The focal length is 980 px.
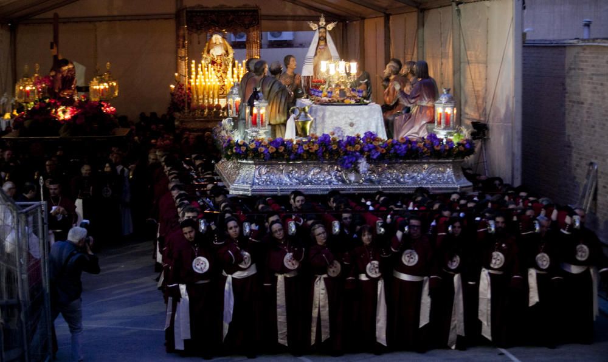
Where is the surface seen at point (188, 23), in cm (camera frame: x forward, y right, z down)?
(2547, -299, -409)

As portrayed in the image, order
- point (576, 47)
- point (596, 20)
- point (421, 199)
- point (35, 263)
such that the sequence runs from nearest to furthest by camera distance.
1. point (35, 263)
2. point (421, 199)
3. point (576, 47)
4. point (596, 20)

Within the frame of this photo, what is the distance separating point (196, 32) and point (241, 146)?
1191cm

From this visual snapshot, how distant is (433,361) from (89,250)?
3888 millimetres

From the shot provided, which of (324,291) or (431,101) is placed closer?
(324,291)

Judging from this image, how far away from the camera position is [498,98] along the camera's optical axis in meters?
16.5

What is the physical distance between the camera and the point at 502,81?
16359 mm

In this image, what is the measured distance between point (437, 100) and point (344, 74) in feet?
5.52

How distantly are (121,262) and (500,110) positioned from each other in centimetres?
673

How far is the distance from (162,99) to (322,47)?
35.0 ft

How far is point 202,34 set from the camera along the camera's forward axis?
91.0ft

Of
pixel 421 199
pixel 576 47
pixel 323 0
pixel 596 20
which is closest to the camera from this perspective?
pixel 421 199

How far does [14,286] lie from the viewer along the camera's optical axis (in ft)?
29.5

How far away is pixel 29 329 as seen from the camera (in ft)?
30.2

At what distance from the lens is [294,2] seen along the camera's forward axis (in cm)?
2766

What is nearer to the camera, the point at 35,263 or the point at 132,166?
the point at 35,263

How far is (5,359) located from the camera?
28.4ft

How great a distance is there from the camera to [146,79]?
28.1m

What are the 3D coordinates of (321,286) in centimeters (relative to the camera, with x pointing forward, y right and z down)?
(1069, 19, 116)

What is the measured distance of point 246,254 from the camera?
10531 millimetres

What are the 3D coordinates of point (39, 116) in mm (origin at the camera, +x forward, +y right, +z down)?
(19812, -5354, -1297)

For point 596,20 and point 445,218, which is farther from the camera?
point 596,20

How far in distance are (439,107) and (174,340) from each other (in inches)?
261
